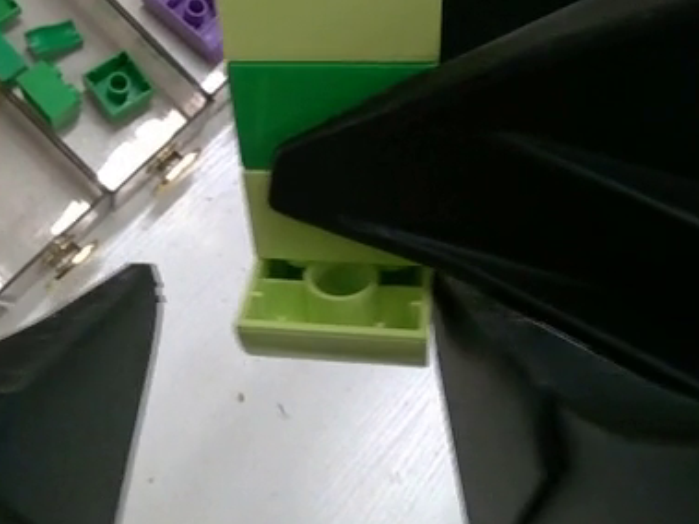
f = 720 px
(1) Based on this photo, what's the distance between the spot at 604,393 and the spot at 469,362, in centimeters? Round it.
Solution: 4
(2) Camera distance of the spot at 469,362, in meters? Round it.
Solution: 0.12
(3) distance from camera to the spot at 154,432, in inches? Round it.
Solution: 17
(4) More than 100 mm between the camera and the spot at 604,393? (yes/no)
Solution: No
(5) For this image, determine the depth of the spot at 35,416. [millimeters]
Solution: 91
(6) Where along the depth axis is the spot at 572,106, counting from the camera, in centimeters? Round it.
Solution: 9
